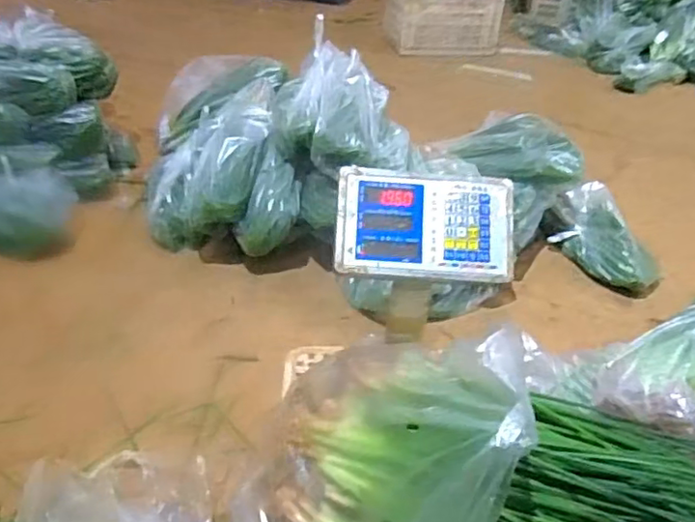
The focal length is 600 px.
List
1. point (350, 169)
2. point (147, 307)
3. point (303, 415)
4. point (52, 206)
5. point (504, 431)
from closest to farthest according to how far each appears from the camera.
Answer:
point (504, 431)
point (303, 415)
point (350, 169)
point (147, 307)
point (52, 206)

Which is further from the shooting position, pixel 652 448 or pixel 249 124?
pixel 249 124

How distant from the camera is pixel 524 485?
0.645 meters

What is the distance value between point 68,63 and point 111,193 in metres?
0.366

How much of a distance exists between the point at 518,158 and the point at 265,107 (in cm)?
67.2

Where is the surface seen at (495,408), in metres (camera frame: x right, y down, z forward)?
(0.134, 0.133, 0.547)

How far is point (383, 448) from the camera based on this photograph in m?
0.681

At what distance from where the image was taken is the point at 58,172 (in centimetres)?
160.9

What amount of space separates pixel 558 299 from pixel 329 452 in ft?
3.456

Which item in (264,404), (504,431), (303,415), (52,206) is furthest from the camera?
(52,206)

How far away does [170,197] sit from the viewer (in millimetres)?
1511

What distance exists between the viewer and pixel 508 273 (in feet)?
2.624

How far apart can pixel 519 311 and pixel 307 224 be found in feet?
1.886

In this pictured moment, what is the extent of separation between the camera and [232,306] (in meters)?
1.428

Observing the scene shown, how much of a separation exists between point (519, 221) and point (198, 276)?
820 millimetres

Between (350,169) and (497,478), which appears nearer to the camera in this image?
(497,478)

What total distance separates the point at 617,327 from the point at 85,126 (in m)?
1.465

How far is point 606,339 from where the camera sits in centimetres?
146.7

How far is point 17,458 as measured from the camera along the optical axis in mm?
1033

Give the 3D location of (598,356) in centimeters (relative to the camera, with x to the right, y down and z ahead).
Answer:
(47.9, 18.1, 115.2)

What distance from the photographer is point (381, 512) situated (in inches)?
24.02

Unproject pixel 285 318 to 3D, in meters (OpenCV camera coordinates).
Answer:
(-0.145, 0.134, 1.406)

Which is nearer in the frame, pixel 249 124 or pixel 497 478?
pixel 497 478
